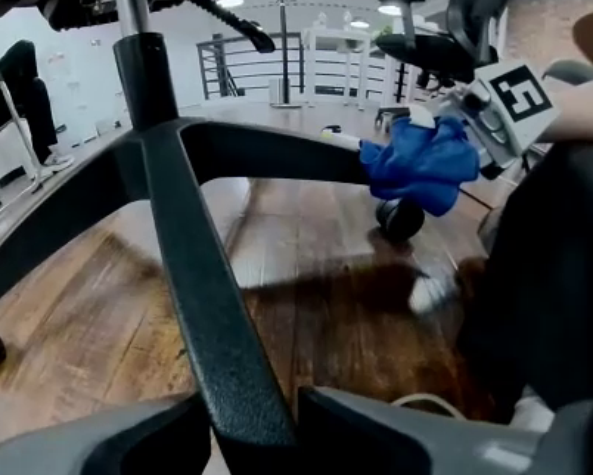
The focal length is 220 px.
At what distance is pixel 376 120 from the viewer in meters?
1.46

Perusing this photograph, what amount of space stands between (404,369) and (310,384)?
9.1 centimetres

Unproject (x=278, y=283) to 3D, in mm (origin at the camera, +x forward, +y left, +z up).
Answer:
(253, 21, -53)

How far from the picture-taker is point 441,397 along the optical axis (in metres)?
0.16

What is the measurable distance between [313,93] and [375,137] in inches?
75.88

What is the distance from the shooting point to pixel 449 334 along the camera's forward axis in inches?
8.35

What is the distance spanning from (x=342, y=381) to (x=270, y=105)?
2.59m

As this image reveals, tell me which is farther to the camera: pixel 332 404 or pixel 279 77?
pixel 279 77

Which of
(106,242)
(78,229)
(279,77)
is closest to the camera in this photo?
(78,229)

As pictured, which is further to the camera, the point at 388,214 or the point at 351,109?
the point at 351,109

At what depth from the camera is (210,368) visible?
0.260 ft

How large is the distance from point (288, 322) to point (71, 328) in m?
0.26

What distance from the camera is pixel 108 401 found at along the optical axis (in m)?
0.12

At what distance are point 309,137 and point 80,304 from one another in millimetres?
349

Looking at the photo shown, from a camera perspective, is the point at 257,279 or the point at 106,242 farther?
the point at 106,242

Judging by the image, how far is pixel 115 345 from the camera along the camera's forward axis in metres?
0.16

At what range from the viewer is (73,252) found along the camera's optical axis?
10.97 inches

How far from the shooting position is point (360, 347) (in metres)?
0.20

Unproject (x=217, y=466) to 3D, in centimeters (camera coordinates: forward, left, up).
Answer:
(10.0, 5.0, -16.3)

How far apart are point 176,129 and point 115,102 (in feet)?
12.09

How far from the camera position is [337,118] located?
1527 millimetres

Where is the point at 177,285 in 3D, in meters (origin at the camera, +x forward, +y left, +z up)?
(0.097, 0.058, -0.022)

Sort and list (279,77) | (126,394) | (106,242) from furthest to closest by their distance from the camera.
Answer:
(279,77)
(106,242)
(126,394)
